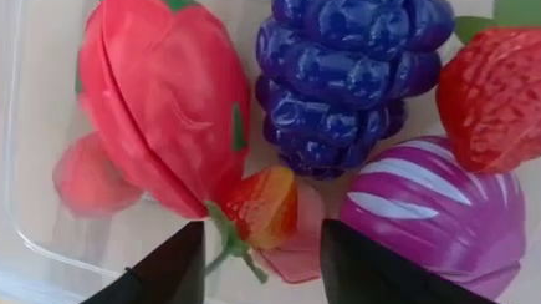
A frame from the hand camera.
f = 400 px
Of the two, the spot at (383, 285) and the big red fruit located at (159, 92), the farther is the big red fruit located at (159, 92).
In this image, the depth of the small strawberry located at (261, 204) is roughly 10.7 centimetres.
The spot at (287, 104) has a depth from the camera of 10.7 centimetres.
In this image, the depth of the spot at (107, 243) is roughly 15.5 centimetres.
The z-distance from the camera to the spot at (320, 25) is 9.7 centimetres.
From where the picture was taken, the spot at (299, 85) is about 10.2 centimetres away.
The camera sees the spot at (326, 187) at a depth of 13.3 centimetres.
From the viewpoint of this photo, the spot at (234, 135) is 11.1 centimetres away.
